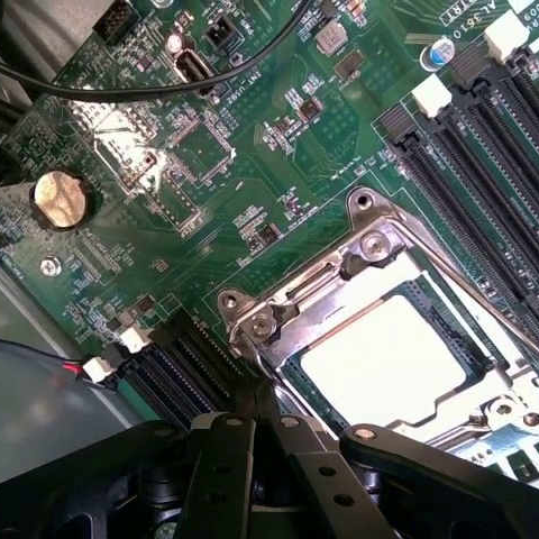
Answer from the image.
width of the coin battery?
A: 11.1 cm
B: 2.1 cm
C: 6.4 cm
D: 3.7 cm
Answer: B
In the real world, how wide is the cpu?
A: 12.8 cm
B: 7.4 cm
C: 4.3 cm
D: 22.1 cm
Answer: C
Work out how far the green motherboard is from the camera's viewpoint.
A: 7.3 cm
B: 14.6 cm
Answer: B
